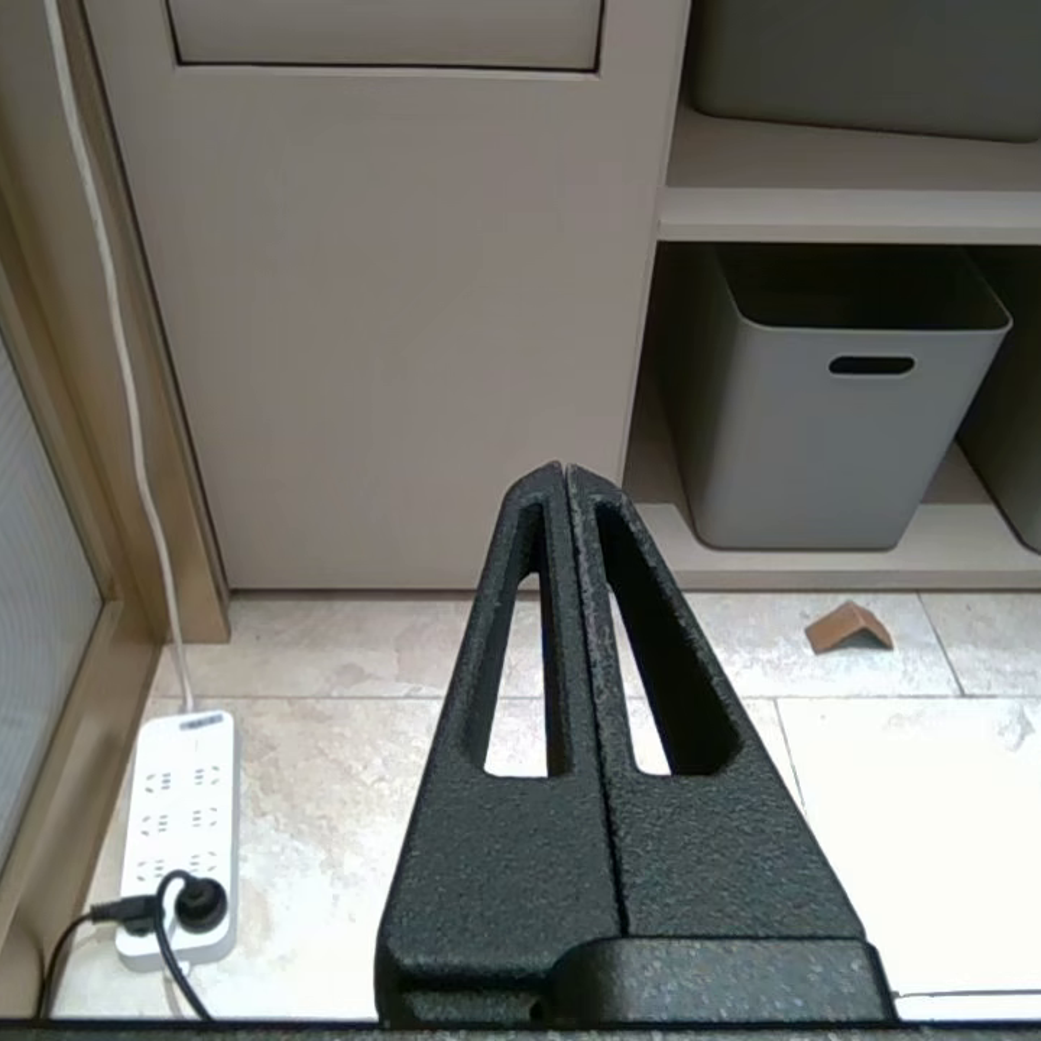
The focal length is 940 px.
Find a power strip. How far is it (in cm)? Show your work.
Location: (184, 785)
Opposite edges: (126, 837), (236, 837)
Size in pixels = 236 - 126 = 110 px
Actual size ~ 9.3 cm
Depth = focal length * actual size / size in pixels = 940 * 9.3 / 110 = 79.5 cm
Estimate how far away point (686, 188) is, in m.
0.811
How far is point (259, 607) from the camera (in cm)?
103.1
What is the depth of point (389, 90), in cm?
66.6
